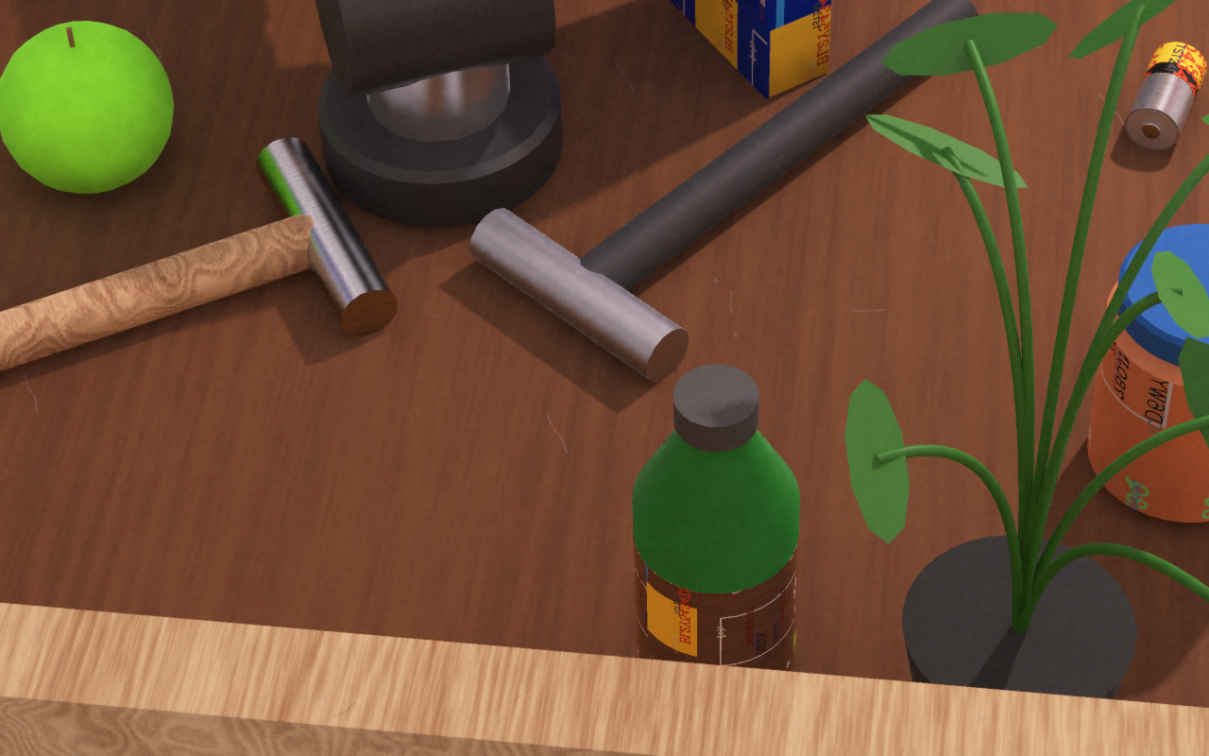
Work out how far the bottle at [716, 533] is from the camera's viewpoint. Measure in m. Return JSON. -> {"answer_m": 1.0}
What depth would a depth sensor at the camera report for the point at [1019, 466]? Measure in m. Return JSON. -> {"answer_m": 1.0}
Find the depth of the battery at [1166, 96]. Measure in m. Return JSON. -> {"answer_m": 1.3}
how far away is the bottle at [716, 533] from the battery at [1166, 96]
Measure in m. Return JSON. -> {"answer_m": 0.4}
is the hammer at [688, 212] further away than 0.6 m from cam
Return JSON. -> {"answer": true}
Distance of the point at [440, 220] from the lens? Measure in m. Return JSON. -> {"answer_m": 1.3}
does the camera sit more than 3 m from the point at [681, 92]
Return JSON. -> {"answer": false}
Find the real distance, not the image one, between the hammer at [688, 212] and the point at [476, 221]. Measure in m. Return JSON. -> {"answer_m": 0.1}
